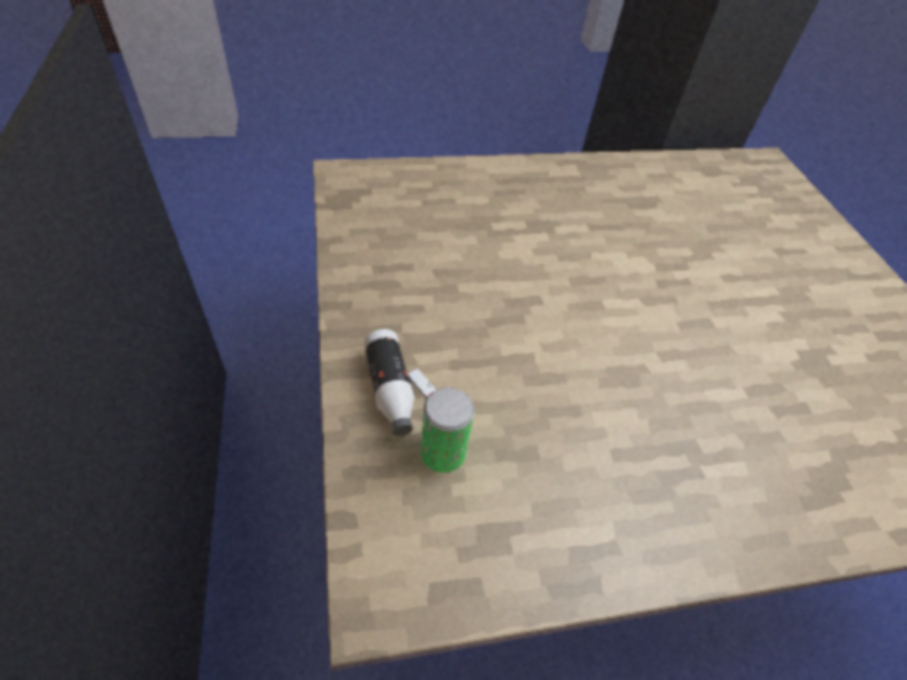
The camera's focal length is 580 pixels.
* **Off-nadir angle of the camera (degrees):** 40
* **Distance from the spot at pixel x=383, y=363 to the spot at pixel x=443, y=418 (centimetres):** 17.4
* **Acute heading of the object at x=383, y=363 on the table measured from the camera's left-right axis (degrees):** 75
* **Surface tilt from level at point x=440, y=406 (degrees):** 0
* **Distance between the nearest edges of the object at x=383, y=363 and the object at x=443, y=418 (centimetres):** 1.7
